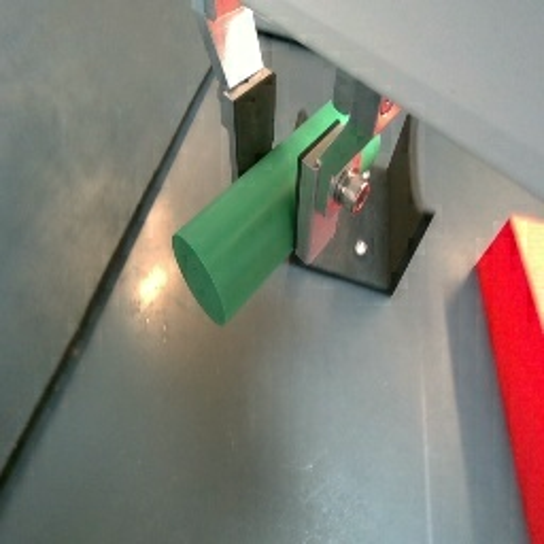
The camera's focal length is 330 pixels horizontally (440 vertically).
Query: Estimate depth: the surface at (309, 100). Use mm.
Result: The range from the camera to the surface at (309, 100) is 402 mm.
Query: Estimate depth: the surface at (200, 324). Use mm.
Result: The range from the camera to the surface at (200, 324) is 251 mm.
Query: Estimate depth: the surface at (279, 394). Use mm.
Result: The range from the camera to the surface at (279, 394) is 232 mm.
Query: Estimate depth: the surface at (273, 60). Use mm.
Result: The range from the camera to the surface at (273, 60) is 438 mm.
Query: Estimate depth: the surface at (502, 243). Use mm.
Result: The range from the camera to the surface at (502, 243) is 272 mm.
